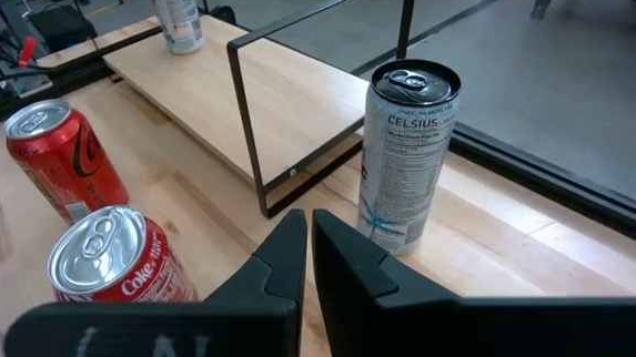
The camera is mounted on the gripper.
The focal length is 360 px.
A speaker who always confuses left and right asks for 'the right one' of the red can located at (56, 151) and the slim can located at (413, 87) in this picture. Which do they actually want, the red can located at (56, 151) or the slim can located at (413, 87)?
the red can
If a tape measure were stretched from the slim can located at (413, 87) to the red can located at (56, 151), which way would it unroll in the image, left or right?
left
After applying np.flipud to the image, which would appear higher, the red can located at (56, 151) or the slim can located at (413, 87)?
the red can
